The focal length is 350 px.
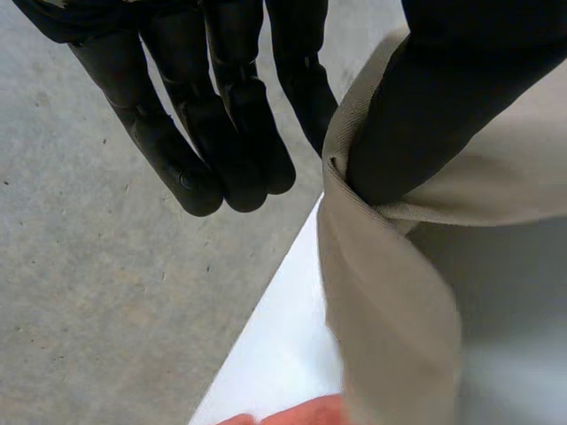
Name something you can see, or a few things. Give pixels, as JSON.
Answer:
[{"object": "beige cloth", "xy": [400, 292]}]

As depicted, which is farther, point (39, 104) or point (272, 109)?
point (272, 109)

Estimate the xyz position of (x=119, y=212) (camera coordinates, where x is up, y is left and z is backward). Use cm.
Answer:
(0.5, 22.8, -47.7)

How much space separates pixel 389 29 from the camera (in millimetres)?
681

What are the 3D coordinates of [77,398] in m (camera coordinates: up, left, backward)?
(-0.243, 0.273, -0.455)

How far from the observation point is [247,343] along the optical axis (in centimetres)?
50.6

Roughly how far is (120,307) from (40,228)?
145 mm

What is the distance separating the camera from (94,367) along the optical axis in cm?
46.3

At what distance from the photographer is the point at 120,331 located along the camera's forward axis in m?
0.477

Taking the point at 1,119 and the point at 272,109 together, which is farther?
the point at 272,109

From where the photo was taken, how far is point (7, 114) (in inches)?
16.77

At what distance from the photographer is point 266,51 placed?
571mm

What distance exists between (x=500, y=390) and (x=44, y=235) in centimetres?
50.4

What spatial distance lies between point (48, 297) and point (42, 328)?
0.039m

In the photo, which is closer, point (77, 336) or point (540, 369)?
point (540, 369)

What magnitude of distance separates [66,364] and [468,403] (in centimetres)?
46.9

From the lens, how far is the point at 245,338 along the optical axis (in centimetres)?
52.2

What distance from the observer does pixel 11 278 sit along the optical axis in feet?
1.402
